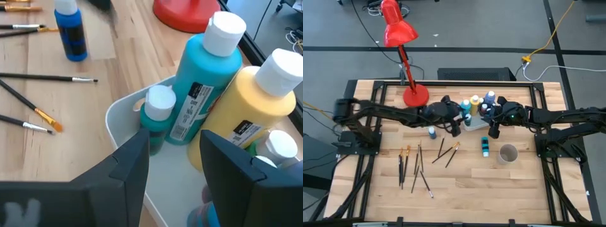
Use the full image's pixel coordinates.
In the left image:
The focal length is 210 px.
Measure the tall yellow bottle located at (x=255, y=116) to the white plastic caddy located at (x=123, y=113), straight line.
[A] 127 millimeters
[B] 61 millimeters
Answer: [A]
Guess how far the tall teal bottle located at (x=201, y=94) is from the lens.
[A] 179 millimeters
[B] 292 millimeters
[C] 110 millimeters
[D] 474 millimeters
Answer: [A]
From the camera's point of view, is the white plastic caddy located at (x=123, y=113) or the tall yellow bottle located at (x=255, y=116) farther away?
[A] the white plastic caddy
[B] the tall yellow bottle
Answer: [A]
